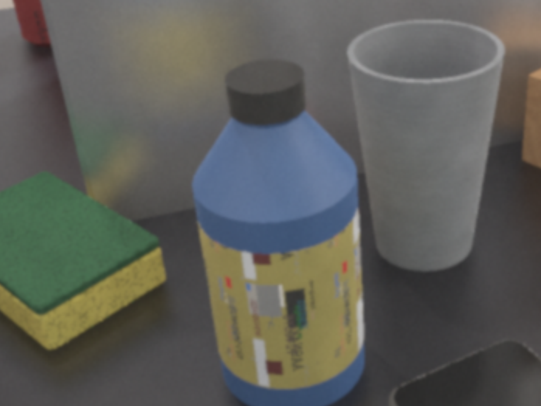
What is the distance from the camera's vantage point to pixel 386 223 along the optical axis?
43.7 cm

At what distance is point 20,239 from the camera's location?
0.45 meters

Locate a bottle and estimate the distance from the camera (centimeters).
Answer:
[281, 247], 32.3 centimeters

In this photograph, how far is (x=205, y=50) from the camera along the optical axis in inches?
18.30

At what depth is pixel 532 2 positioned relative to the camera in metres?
0.50

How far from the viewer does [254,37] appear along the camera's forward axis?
468 millimetres

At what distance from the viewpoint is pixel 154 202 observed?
507mm
